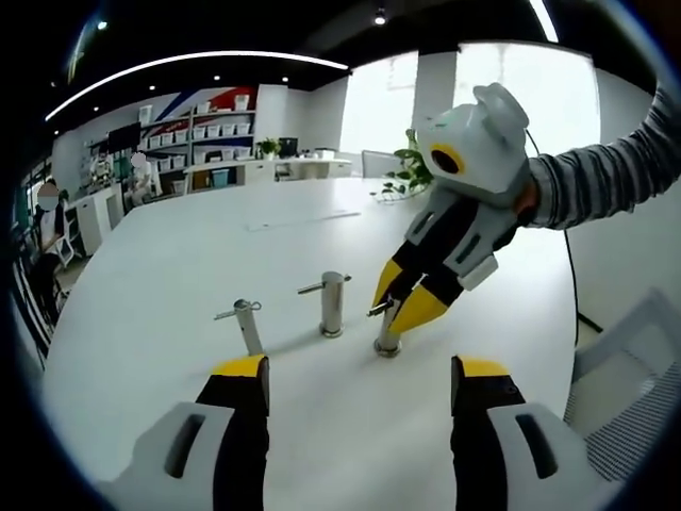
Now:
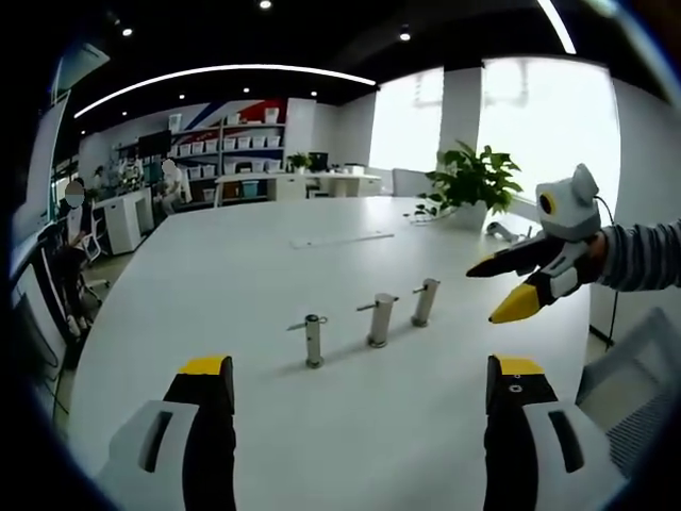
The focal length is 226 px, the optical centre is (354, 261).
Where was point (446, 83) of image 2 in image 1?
[420, 67]
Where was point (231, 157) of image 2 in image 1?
[201, 146]
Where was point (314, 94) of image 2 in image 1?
[285, 79]
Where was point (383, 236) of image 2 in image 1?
[347, 215]
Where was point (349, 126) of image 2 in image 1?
[320, 111]
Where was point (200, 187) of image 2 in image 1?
[170, 179]
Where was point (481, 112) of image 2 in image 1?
[455, 95]
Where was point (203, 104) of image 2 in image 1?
[174, 94]
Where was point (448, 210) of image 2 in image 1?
[418, 188]
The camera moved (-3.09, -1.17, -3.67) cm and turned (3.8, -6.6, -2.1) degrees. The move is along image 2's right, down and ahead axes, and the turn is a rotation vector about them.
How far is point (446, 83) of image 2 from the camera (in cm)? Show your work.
Match in image 1: (420, 67)
Lens distortion: too large to triangulate
Depth ≈ 237.4 cm
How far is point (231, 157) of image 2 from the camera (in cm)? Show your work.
Match in image 1: (201, 146)
Lens distortion: too large to triangulate
Depth ≈ 408.9 cm
